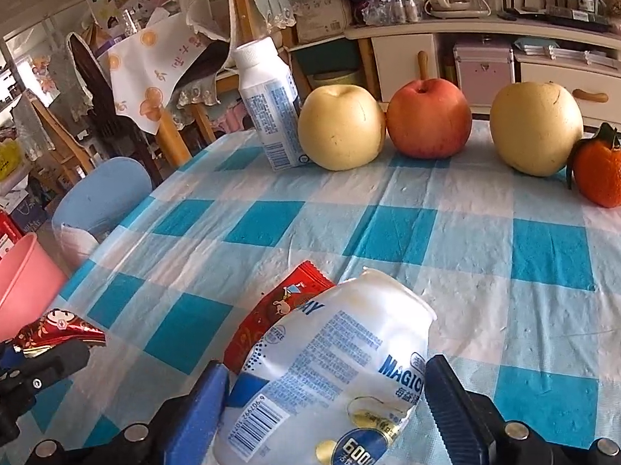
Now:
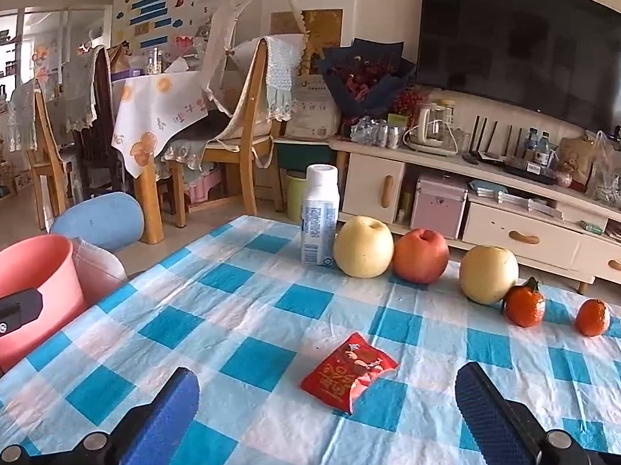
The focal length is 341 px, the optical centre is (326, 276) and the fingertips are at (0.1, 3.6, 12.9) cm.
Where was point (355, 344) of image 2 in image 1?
[296, 284]
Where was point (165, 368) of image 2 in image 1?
[98, 355]
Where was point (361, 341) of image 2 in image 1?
[310, 277]
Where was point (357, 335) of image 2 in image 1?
[307, 266]
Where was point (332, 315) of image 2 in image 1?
[294, 235]
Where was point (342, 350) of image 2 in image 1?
[270, 300]
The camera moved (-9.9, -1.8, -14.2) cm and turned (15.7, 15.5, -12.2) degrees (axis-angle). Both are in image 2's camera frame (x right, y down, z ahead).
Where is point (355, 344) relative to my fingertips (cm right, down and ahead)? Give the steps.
Same point in image 1: (296, 284)
Lens distortion: small
Corrected for the turn = (296, 284) rotated by (-15.7, -15.5, 12.2) degrees = (183, 366)
Disparity in x = 183 − 355 = -172 px
Pixels from centre = 183 − 326 = -143 px
Depth = (focal length × move right − pixels from centre × move ahead) / disparity = (341 × (-9.9) − (-143) × (-14.2)) / (-172) = (-3375.9 − 2030.6) / (-172) = -5406.5 / (-172) = 31.4 cm
Right of the camera ≈ 2.8 cm
Down from the camera ≈ 6.4 cm
From the fingertips = (right, down, depth) − fingertips = (2.8, 6.4, 31.4) − (0.1, 3.6, 12.9) = (2.7, 2.8, 18.5) cm
Would the fingertips close on that exact spot? no
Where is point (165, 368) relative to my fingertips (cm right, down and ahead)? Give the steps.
Same point in image 1: (98, 355)
Lens distortion: too large to triangulate
Depth by eye ≈ 29.1 cm
Right of the camera ≈ -15.3 cm
Down from the camera ≈ 8.8 cm
From the fingertips = (right, down, depth) − fingertips = (-15.3, 8.8, 29.1) − (0.1, 3.6, 12.9) = (-15.4, 5.2, 16.2) cm
Would the fingertips close on that exact spot? no
